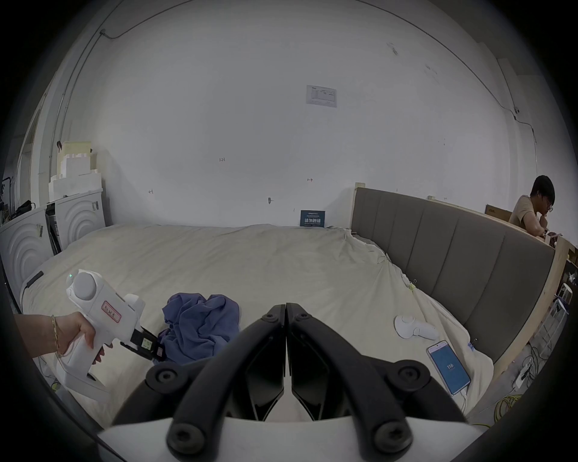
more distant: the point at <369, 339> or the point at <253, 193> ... The point at <253, 193>.
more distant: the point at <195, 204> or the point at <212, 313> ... The point at <195, 204>.
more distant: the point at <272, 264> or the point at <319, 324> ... The point at <272, 264>.
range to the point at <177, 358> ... 22.8 cm.
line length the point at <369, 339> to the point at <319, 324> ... 35.5 cm.
